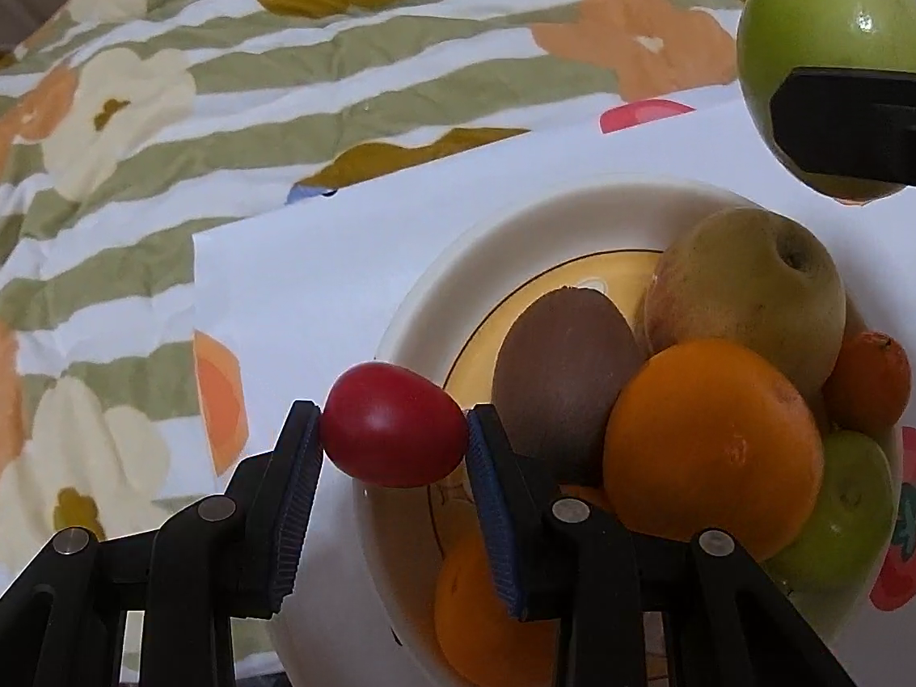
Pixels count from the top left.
Q1. Taking max over x of the image's centre point and the yellow apple, which would be picked, the object or the centre? Answer in JSON.
A1. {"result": "the object"}

Q2. Viewing this photo on a small screen that starts at the top and scrolls down, which of the yellow apple or the small red tomato @ x=394, y=436 comes into view first? Answer in JSON.
A2. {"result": "the yellow apple"}

Q3. Which of the small red tomato @ x=394, y=436 or the yellow apple could be slid right, as the camera sees it, without getting any closer to the other? Answer in JSON.
A3. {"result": "the yellow apple"}

Q4. A gripper sweeps horizontally across the image from the left edge to the right edge. Which does it pass first, the small red tomato @ x=394, y=436 or the brown kiwi? Answer in JSON.
A4. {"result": "the small red tomato"}

